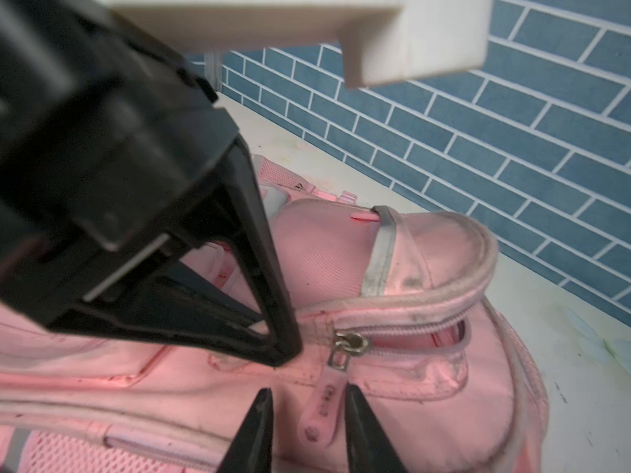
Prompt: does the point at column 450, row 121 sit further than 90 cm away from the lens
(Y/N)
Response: N.

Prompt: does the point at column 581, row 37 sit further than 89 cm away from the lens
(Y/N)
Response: N.

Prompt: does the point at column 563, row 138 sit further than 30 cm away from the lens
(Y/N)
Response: Y.

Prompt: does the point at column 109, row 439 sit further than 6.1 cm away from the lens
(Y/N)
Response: Y.

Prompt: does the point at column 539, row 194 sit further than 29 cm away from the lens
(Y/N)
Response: Y.

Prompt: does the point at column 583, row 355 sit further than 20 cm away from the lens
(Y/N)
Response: Y.

